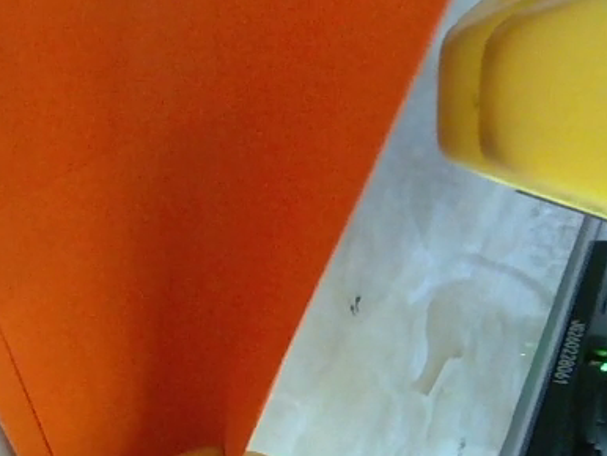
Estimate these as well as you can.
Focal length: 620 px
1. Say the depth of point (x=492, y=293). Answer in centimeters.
Looks like 22.4 cm.
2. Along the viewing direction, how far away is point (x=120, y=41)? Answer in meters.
The depth is 0.074 m.
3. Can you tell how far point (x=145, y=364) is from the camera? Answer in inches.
It's about 3.2 in away.
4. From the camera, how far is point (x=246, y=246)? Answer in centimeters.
I'd estimate 8.8 cm.
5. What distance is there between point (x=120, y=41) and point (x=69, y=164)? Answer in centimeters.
It's about 1.6 cm.
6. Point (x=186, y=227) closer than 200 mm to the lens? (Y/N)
Y
